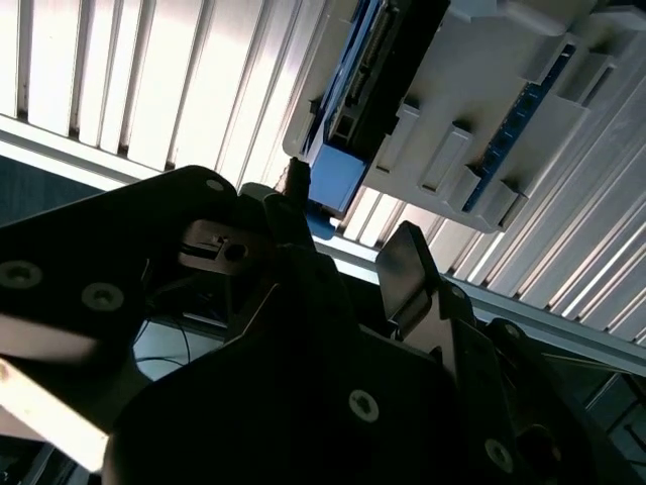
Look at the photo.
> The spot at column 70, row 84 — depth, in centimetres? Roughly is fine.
Roughly 30 cm.
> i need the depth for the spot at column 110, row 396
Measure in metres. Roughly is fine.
Maybe 0.06 m.
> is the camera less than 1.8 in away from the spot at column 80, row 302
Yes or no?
No
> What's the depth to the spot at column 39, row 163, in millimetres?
About 333 mm from the camera.
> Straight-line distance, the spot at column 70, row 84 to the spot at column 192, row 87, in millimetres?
About 93 mm.
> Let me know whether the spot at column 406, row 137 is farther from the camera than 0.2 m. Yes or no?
Yes
